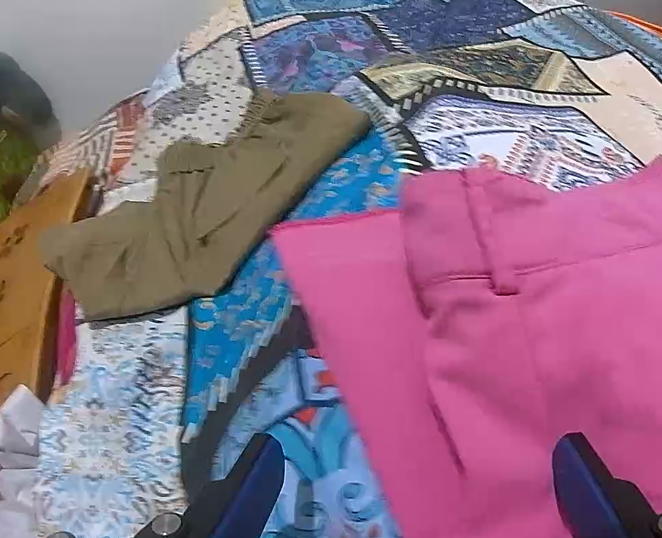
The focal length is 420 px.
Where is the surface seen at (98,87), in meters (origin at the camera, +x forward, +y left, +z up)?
(1.282, 0.886, 0.689)

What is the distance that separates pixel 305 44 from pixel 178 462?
22.02 inches

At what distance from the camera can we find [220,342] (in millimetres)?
278

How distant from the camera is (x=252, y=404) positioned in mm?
187

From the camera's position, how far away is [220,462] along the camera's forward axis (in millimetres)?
198

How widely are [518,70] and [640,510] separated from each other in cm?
41.2

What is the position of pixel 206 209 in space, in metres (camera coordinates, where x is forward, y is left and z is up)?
(0.413, 0.127, 0.062)

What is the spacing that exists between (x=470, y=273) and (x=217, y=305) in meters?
0.247

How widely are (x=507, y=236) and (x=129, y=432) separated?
26.2 centimetres

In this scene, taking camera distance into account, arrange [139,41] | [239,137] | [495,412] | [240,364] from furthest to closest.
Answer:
[139,41], [239,137], [240,364], [495,412]

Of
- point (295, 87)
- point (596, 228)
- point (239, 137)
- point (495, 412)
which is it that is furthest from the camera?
point (295, 87)

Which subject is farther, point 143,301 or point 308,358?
point 143,301

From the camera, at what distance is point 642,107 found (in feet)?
1.028

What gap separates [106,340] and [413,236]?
11.05 inches

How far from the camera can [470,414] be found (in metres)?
0.110

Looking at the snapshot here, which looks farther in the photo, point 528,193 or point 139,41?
point 139,41

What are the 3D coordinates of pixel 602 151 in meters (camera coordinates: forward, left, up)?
(0.254, -0.192, 0.095)

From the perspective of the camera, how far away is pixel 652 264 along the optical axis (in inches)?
5.09

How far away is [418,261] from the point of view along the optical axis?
0.148 m

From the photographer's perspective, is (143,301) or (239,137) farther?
(239,137)

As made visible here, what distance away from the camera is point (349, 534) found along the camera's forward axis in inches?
4.57

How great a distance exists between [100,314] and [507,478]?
0.335m

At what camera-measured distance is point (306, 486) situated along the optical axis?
13.5cm
